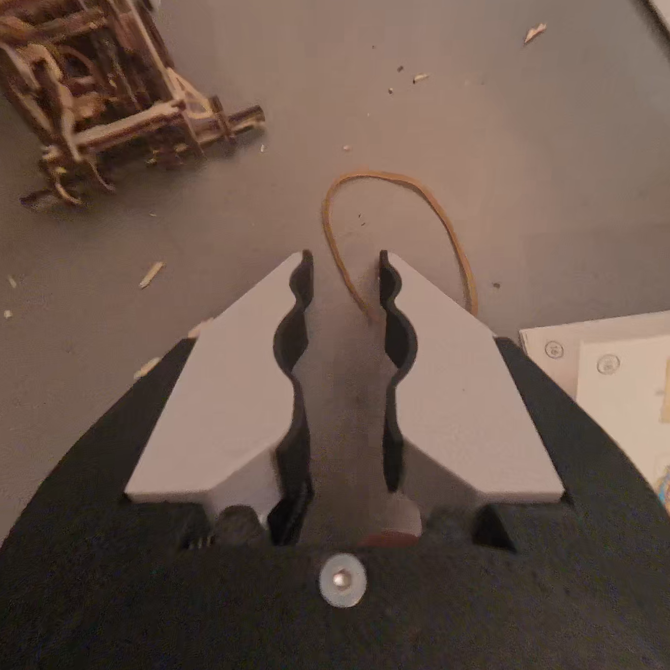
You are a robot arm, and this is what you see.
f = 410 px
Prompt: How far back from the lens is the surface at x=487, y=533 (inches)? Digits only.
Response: 2.6

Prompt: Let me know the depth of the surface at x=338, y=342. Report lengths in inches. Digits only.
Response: 6.0

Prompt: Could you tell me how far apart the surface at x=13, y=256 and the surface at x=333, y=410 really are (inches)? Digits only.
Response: 5.2

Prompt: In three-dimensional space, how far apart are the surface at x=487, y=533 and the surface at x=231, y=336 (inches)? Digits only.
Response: 2.5

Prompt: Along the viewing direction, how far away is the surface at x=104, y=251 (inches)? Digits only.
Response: 6.1

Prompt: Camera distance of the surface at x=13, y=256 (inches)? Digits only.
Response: 6.0

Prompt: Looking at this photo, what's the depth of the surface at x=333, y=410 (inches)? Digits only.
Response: 5.9

